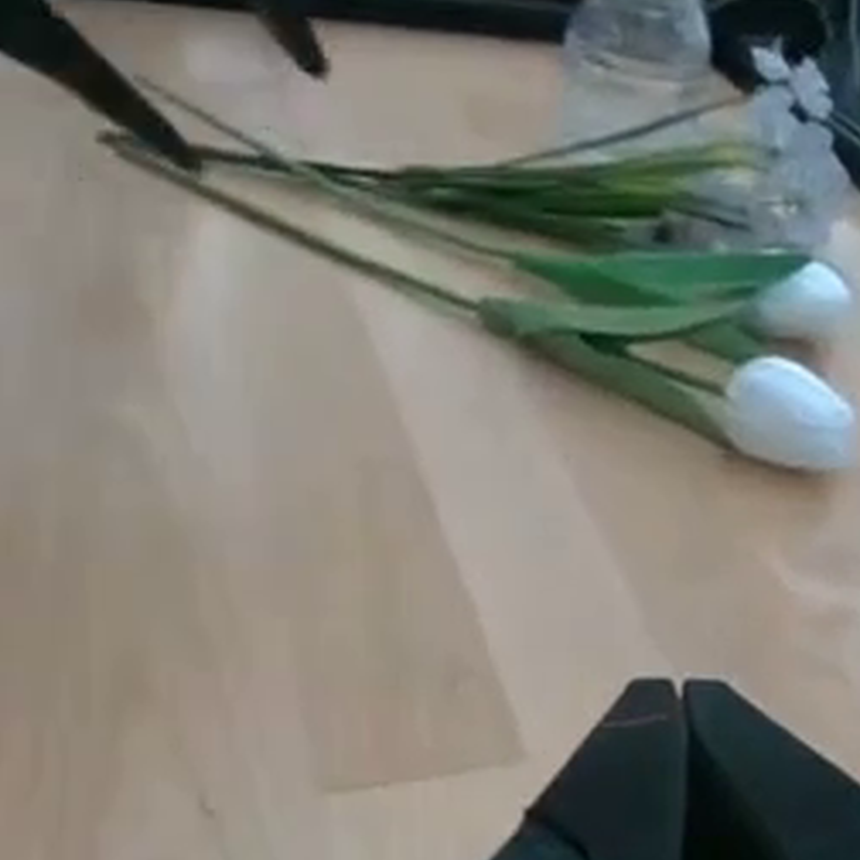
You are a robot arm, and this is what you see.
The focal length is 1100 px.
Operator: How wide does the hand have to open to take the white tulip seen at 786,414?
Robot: 0.043 meters
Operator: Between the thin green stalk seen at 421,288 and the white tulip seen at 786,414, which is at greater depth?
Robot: The thin green stalk
